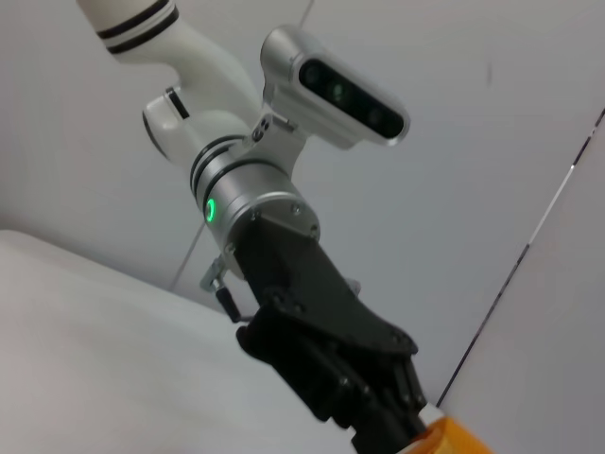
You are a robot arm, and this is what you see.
Input: What distance is the surface at (x=544, y=156) from the camera at, in centimeters? Digits only.
Output: 82.6
Input: Estimate the camera's range to the surface at (x=285, y=61). Answer in centimeters. Digits only.
Output: 25.0
Input: Which one is closer to the lens, the surface at (x=28, y=235) or the surface at (x=363, y=125), in this image?
Output: surface at (x=363, y=125)
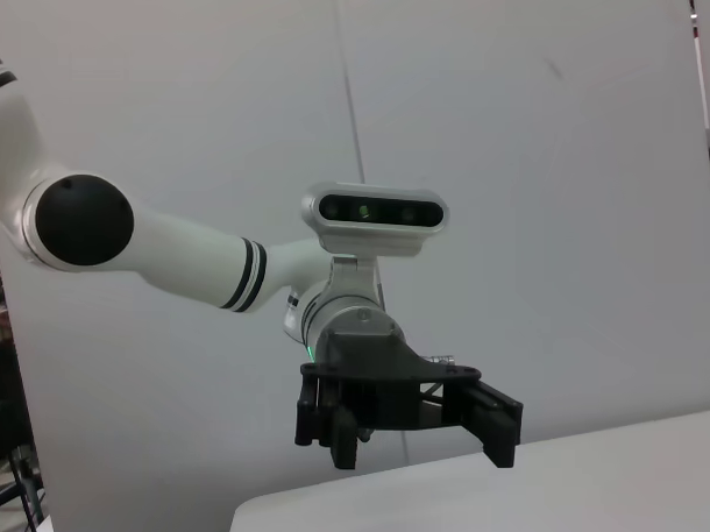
Input: What distance is the surface at (x=331, y=489) from the camera at, in centimeters? Digits only.
Output: 83.4
Input: Estimate the camera's range to the surface at (x=707, y=352). Answer in centimeters. Digits only.
Output: 91.3
